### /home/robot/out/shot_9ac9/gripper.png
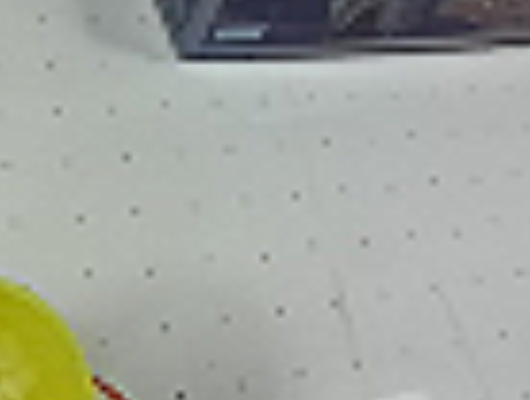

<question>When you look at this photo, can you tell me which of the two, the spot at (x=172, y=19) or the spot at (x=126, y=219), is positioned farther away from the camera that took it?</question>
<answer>spot at (x=172, y=19)</answer>
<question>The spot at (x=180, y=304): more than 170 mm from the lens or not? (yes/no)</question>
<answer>yes</answer>
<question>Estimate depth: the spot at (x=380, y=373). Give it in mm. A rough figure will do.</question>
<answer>299</answer>
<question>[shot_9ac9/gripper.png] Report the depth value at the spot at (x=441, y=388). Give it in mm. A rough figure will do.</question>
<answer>307</answer>
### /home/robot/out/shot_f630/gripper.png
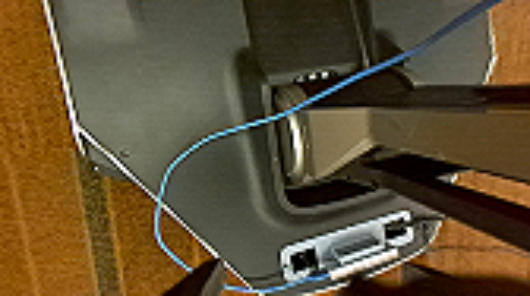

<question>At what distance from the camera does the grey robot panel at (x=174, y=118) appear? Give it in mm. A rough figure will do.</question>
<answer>354</answer>
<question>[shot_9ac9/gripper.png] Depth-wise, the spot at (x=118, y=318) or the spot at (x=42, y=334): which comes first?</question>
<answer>spot at (x=42, y=334)</answer>
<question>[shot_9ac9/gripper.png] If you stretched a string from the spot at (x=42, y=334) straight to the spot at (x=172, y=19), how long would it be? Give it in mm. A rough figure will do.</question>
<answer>192</answer>
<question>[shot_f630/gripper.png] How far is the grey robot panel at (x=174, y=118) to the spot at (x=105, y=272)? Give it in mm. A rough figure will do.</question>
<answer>515</answer>
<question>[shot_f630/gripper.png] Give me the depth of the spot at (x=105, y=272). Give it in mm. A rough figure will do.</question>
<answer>659</answer>
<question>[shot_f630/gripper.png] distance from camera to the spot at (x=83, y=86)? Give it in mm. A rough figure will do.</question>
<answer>333</answer>
